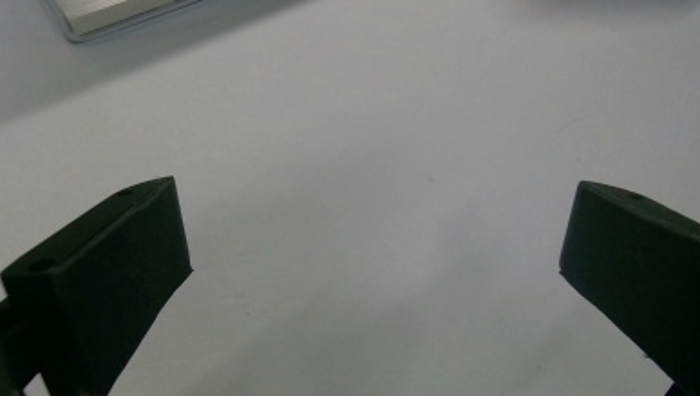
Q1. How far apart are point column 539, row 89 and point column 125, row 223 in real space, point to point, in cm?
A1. Looks like 20 cm.

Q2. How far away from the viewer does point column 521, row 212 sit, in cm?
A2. Point column 521, row 212 sits about 16 cm away.

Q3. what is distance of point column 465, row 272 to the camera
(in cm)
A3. I'd say 14 cm.

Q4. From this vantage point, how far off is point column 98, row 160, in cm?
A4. Maybe 17 cm.

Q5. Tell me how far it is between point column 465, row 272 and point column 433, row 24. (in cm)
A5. roughly 17 cm

